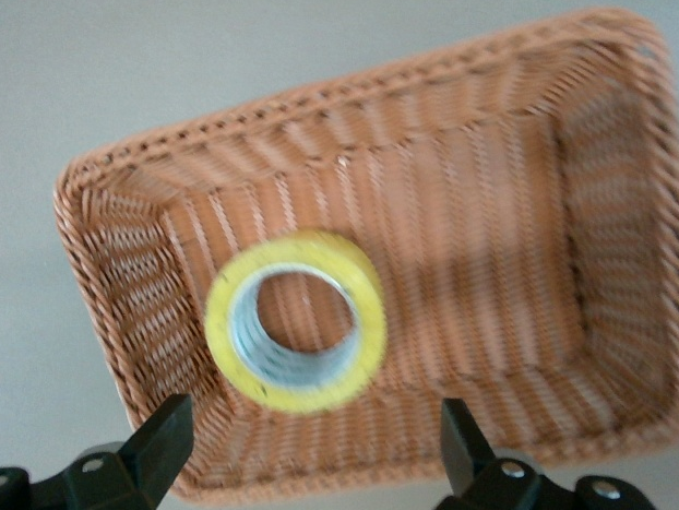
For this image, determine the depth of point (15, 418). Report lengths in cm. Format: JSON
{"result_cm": 36.8}
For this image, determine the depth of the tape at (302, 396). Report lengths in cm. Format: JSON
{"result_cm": 26.7}
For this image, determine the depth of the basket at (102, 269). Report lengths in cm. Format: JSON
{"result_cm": 26.9}
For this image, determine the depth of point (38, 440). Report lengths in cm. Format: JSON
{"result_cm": 37.0}
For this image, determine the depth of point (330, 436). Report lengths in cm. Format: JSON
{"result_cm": 30.2}
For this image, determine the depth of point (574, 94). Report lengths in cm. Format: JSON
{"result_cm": 23.9}
